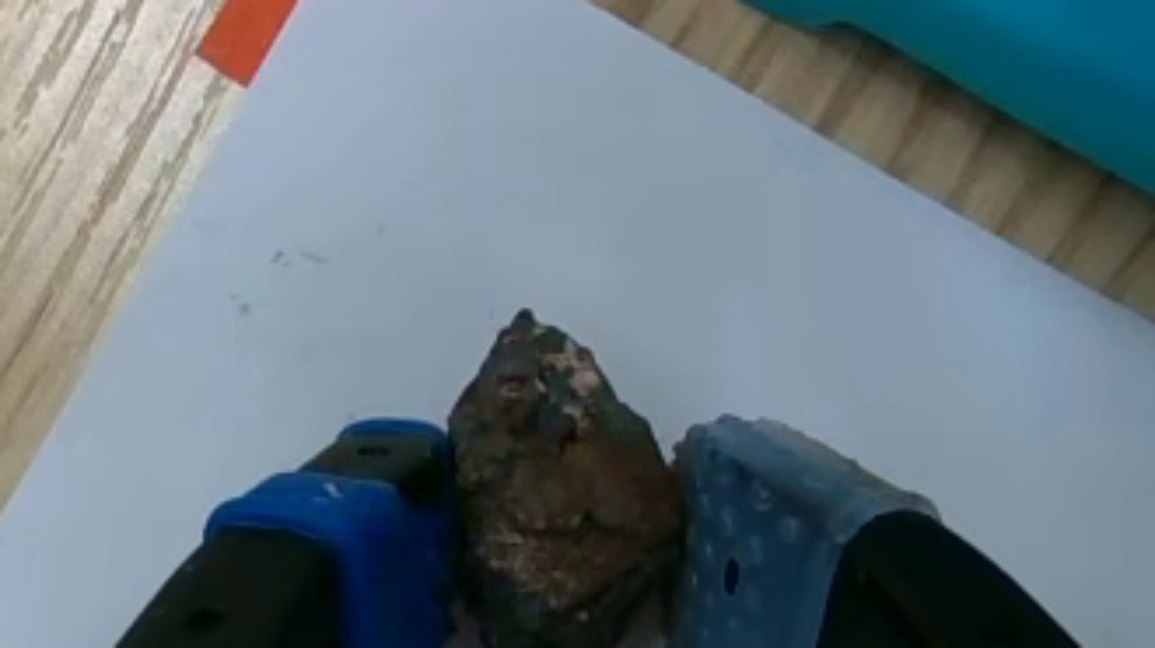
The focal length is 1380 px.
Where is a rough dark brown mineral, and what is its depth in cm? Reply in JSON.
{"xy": [572, 502], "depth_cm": 12.0}
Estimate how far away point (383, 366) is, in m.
0.118
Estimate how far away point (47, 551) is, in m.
0.119
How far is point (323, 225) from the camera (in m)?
0.119
